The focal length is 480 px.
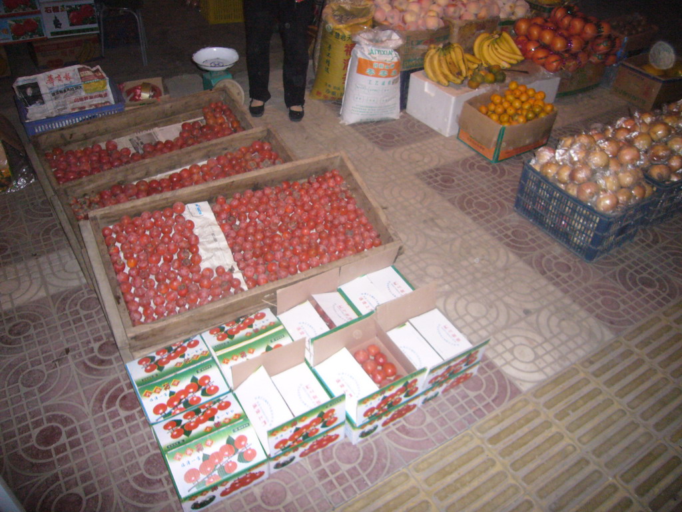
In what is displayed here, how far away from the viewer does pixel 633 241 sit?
3346 mm

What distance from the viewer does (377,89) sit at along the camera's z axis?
13.5ft

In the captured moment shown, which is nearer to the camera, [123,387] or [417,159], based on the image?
[123,387]

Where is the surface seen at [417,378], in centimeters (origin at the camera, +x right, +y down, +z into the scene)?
(32, 52, 203)

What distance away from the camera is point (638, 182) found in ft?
9.93

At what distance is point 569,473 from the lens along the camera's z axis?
7.03 ft

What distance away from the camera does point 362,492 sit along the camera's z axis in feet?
6.66

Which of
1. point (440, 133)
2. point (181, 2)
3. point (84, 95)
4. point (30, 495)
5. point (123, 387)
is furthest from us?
point (181, 2)

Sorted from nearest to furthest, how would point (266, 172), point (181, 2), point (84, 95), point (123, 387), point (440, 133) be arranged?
1. point (123, 387)
2. point (266, 172)
3. point (84, 95)
4. point (440, 133)
5. point (181, 2)

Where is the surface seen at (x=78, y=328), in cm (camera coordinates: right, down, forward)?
(-141, 39, 259)

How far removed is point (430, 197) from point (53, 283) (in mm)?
2551

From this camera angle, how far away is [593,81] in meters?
5.05

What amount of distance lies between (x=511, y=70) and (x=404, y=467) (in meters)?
3.76

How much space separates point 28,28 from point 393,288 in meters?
4.21

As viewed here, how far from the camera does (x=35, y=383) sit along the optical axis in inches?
92.4

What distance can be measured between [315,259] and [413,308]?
0.57m

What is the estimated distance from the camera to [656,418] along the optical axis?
2.37m

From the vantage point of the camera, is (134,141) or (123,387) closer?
(123,387)

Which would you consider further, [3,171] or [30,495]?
[3,171]

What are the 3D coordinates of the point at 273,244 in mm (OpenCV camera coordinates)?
(-369, -64, 2619)

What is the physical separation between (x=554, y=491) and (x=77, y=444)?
6.92 feet

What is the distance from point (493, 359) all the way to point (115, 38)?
534 cm

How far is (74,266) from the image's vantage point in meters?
2.92
